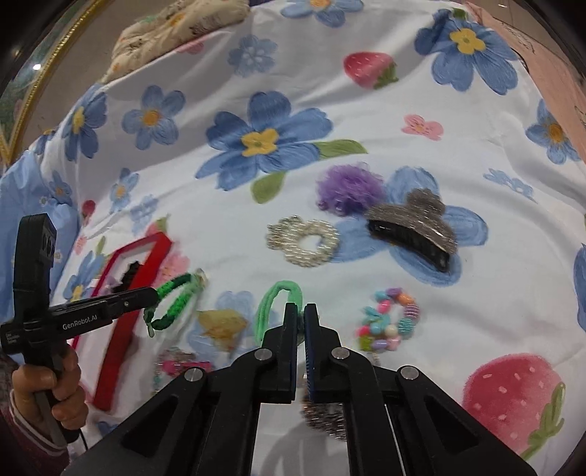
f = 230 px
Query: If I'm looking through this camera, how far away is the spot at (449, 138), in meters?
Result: approximately 0.290 meters
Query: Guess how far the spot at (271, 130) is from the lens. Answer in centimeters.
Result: approximately 41.0 centimeters
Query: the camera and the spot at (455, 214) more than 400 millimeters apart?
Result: no
